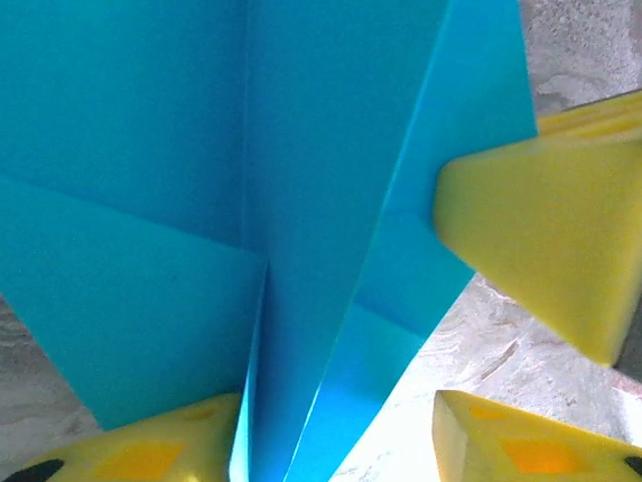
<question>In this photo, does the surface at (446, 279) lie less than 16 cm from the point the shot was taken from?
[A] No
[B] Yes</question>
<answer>B</answer>
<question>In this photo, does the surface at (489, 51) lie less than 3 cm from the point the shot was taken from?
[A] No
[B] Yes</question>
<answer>A</answer>
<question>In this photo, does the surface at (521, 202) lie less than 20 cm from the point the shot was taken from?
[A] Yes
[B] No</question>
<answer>A</answer>
